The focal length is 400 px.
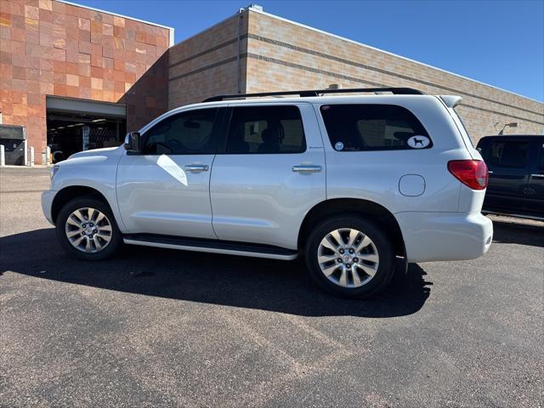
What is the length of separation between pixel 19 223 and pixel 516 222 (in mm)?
10978

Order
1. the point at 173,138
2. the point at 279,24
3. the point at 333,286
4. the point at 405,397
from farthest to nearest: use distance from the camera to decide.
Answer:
the point at 279,24
the point at 173,138
the point at 333,286
the point at 405,397

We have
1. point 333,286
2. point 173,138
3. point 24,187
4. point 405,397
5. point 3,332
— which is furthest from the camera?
point 24,187

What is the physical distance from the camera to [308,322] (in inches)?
135

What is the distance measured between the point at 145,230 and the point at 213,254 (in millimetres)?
1025

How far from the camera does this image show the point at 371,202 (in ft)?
12.7

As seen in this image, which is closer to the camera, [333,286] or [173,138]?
[333,286]

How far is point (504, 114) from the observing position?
32.5 m

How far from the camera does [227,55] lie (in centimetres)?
1969

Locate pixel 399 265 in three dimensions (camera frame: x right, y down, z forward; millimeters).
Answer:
(1644, 797, 5121)

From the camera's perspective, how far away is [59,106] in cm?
2447

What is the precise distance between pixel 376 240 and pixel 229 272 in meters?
1.80

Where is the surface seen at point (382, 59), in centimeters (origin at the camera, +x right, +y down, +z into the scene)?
(643, -842, 2312)

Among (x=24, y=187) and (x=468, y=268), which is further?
(x=24, y=187)

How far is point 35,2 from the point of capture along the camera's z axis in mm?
21953

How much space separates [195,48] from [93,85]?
22.3 ft

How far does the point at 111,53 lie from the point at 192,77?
5.51 metres

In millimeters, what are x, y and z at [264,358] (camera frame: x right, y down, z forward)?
(-52, 1104, 2832)

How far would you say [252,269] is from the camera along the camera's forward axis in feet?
15.8

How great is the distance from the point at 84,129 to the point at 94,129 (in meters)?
1.75

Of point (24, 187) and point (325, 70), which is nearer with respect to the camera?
point (24, 187)

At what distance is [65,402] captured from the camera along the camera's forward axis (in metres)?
2.29

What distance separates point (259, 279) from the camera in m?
4.50
